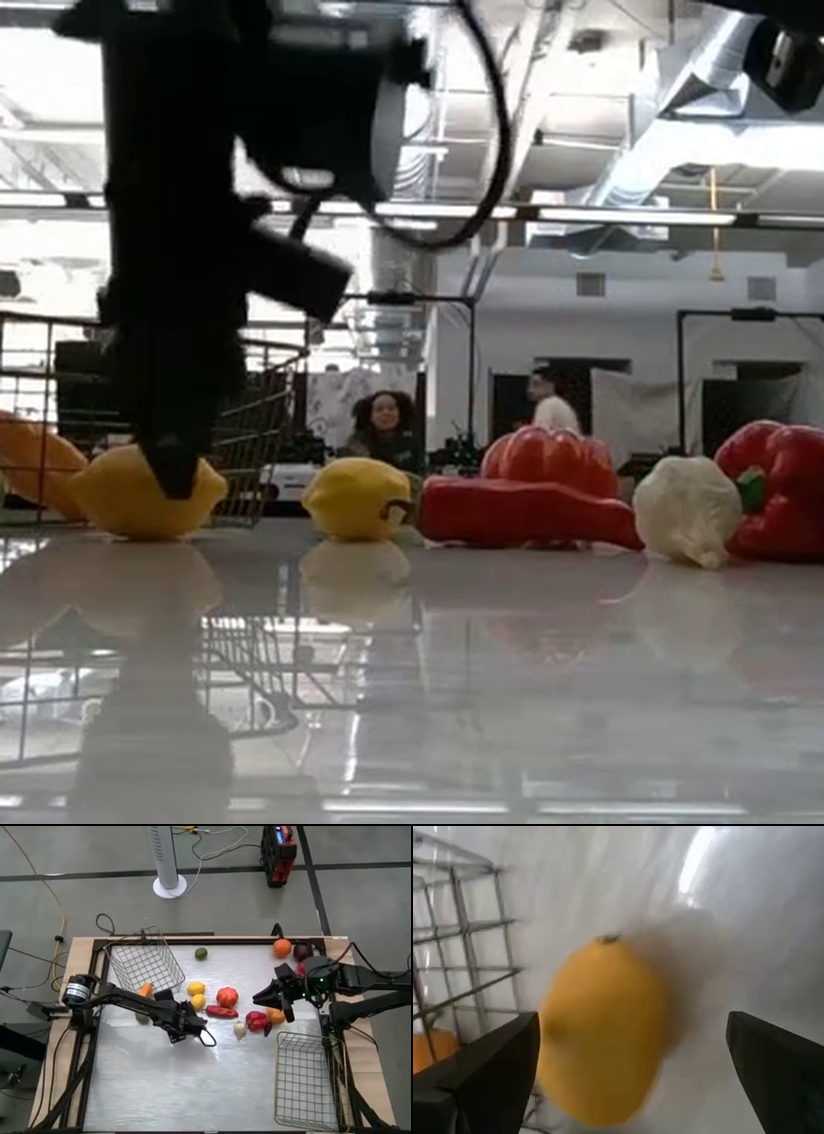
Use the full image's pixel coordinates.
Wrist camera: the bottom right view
If you compare the lemon at (605, 1029) and the carrot at (423, 1054), the one nearest the gripper jaws is the lemon.
